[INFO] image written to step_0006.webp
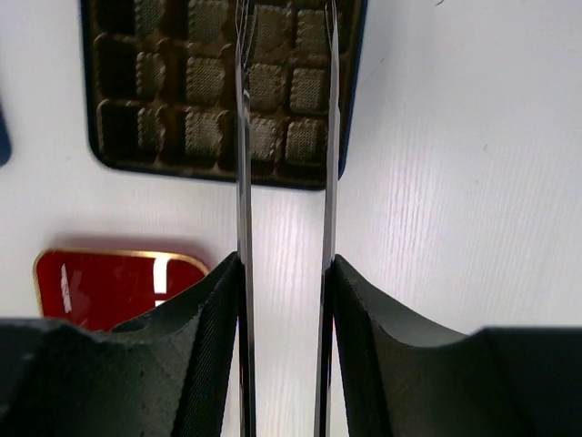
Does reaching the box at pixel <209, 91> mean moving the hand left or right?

Left.

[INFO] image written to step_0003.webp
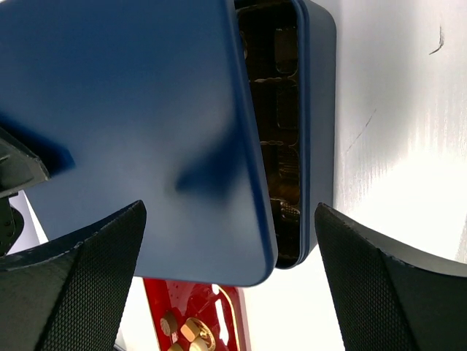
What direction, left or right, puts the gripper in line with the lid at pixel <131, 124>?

Left.

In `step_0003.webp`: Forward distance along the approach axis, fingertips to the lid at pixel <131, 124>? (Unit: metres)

About 0.035 m.

